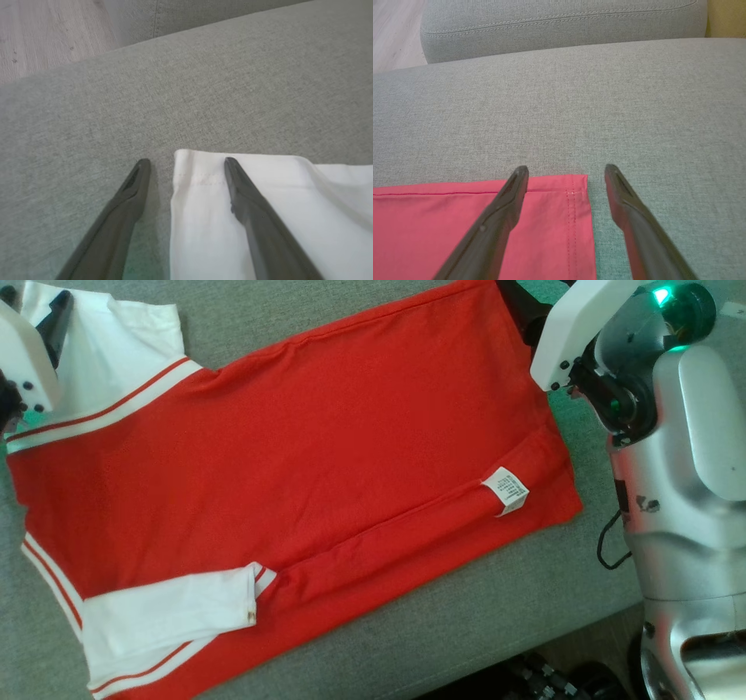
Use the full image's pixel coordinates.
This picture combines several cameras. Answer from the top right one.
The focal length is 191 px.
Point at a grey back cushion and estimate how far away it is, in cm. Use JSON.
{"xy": [563, 27], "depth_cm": 31.7}
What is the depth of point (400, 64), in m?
0.83
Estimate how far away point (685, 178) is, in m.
0.15
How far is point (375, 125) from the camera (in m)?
0.20
